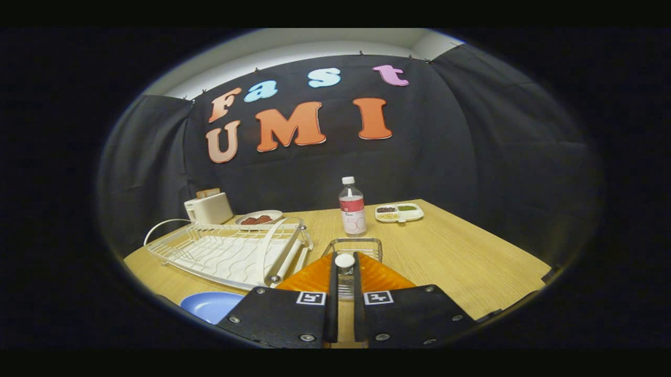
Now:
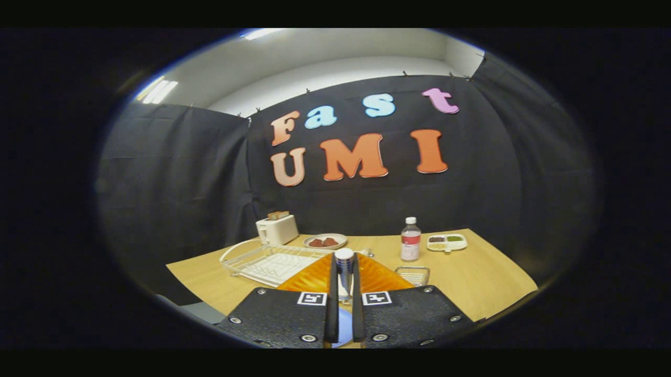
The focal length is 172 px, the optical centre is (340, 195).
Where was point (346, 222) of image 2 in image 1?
[282, 196]
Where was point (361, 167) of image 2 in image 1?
[297, 134]
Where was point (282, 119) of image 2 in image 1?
[223, 96]
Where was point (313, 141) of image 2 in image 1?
[249, 113]
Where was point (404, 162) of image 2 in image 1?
[344, 128]
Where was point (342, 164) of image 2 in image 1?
[276, 133]
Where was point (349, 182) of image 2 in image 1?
[284, 152]
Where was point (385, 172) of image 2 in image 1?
[322, 138]
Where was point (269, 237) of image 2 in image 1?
[198, 218]
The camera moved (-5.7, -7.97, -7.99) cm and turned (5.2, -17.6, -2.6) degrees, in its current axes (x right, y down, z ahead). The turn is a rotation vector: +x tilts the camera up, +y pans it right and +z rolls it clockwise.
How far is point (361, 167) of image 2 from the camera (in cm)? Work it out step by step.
Match in image 1: (297, 134)
Lens distortion: too large to triangulate
Estimated depth ≈ 81.3 cm
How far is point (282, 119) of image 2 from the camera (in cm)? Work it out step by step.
Match in image 1: (223, 96)
Lens distortion: too large to triangulate
Estimated depth ≈ 97.0 cm
